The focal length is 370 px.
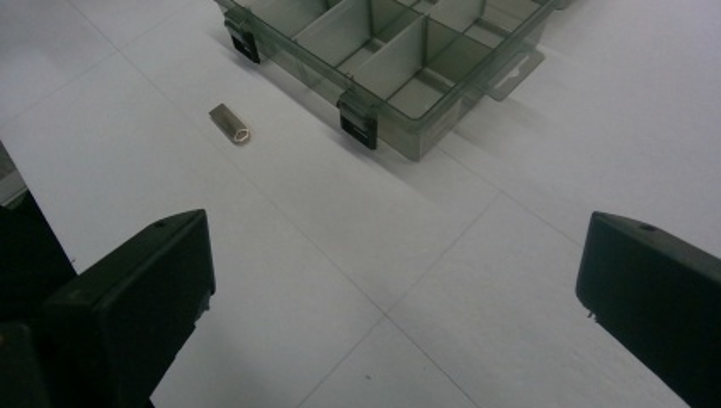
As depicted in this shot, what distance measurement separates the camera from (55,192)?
0.788ft

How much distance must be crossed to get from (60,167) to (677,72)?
1.319ft

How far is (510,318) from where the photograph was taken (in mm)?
172

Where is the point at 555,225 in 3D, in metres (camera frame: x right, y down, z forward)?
(0.101, 0.011, 0.190)

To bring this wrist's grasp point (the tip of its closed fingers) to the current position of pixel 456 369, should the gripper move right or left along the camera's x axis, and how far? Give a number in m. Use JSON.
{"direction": "right", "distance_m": 0.035}

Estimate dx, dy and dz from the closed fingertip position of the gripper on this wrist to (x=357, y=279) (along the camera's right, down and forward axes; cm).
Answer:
(-1.0, 3.0, 7.7)

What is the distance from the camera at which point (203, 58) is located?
28.1 cm

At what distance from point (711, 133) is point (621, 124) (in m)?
0.044

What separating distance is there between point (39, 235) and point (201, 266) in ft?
0.728

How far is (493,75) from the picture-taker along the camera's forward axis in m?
0.199

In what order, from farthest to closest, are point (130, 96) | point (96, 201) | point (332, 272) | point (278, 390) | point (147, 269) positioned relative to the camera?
1. point (130, 96)
2. point (96, 201)
3. point (332, 272)
4. point (278, 390)
5. point (147, 269)

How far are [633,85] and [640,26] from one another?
0.177 feet

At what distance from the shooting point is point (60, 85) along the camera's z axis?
0.943 feet

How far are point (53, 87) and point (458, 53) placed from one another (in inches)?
12.08

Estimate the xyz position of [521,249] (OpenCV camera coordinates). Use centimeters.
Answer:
(8.2, 2.2, 18.6)

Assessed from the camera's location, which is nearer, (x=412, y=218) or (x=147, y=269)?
(x=147, y=269)

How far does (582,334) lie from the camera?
0.166 meters

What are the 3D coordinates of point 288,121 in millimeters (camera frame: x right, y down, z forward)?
(-46, -55, 242)

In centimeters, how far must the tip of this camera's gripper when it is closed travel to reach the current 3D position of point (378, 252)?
8.4

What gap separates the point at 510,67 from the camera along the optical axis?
0.204m

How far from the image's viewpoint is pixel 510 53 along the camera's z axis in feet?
0.660

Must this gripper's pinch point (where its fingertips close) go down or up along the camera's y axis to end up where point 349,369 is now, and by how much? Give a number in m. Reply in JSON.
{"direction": "down", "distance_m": 0.069}

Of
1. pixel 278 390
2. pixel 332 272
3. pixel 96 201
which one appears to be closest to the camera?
pixel 278 390

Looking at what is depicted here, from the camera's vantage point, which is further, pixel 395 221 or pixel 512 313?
pixel 395 221

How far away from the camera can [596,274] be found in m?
0.086

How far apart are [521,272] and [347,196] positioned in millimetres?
99

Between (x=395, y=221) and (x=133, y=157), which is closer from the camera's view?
(x=395, y=221)
